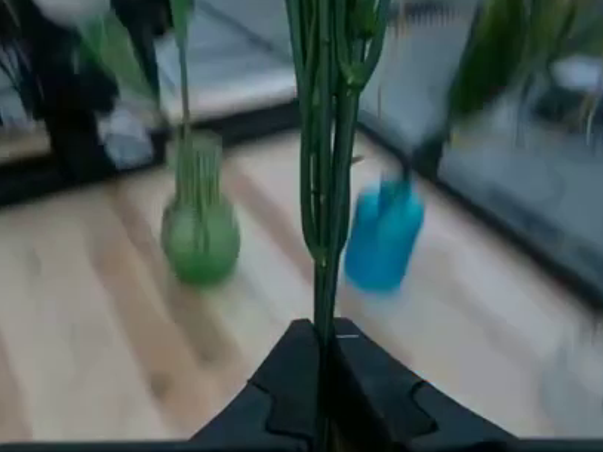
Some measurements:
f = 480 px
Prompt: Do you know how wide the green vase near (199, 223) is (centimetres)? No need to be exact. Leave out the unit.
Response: 6

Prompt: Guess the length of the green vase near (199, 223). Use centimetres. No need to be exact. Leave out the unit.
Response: 14

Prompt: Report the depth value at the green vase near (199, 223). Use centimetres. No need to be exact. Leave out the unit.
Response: 41

